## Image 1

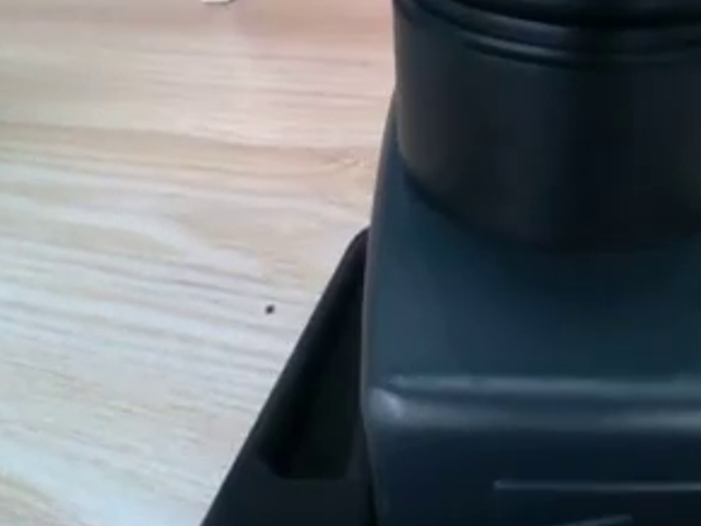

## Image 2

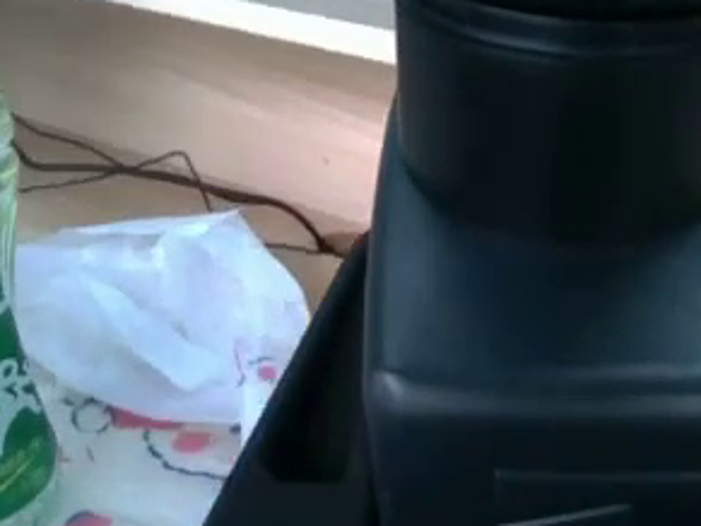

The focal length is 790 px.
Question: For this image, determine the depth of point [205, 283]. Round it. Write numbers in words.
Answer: Forty-two centimetres.

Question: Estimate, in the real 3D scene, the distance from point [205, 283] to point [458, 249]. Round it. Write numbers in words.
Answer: Thirty-six centimetres.

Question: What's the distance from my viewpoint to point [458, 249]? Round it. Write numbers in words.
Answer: Seven centimetres.

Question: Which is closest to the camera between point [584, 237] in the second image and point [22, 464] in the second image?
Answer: Point [584, 237] in the second image.

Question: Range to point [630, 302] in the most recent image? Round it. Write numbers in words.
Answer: Six centimetres.

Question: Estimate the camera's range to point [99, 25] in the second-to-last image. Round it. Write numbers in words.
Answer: Forty-three centimetres.

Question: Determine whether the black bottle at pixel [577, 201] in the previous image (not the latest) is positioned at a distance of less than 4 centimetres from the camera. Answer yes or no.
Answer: No.

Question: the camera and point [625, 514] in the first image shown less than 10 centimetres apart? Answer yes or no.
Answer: Yes.

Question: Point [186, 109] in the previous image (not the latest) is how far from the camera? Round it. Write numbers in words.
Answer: Thirty-three centimetres.

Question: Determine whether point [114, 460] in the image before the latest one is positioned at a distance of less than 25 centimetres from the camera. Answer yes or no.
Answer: Yes.

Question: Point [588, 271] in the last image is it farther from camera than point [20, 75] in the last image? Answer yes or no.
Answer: No.

